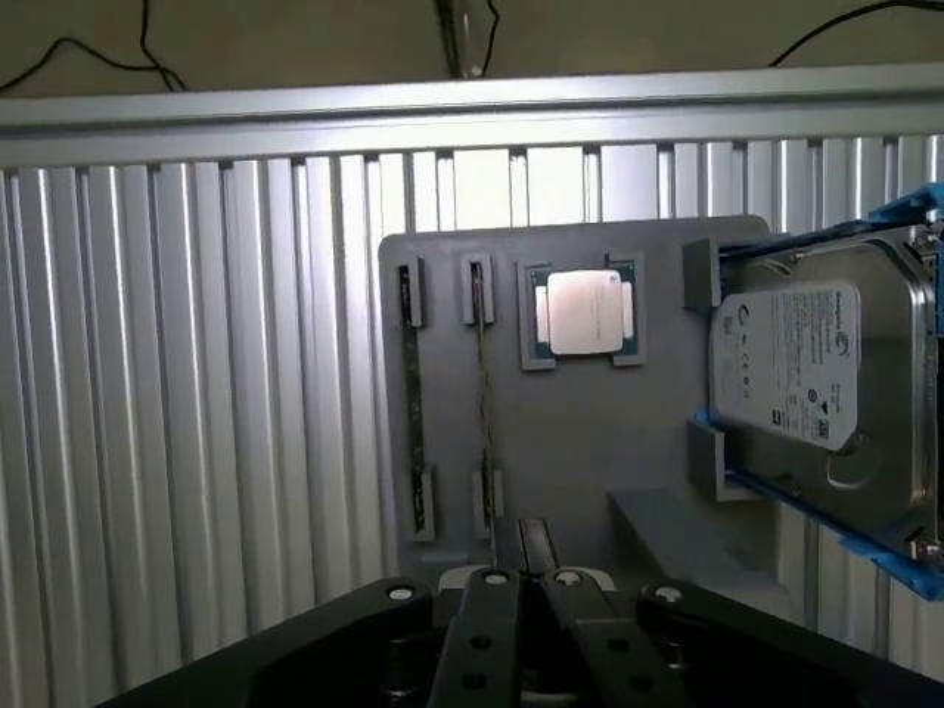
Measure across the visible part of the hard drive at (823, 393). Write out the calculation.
True size ≈ 9.8 cm
Opposite edges: (821, 244), (826, 516)
Apparent size = sqrt((826 - 821)^2 + (516 - 244)^2) = 272 px
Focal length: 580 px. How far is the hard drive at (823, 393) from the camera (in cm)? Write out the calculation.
Depth = focal length * true size / apparent size = 580 * 9.8 / 272 = 20.9 cm
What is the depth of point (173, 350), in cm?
32.3
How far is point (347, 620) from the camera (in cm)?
9.1
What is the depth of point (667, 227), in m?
0.30
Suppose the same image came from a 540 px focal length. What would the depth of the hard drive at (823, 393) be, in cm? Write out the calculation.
Depth = focal length * true size / apparent size = 540 * 9.8 / 272 = 19.5 cm
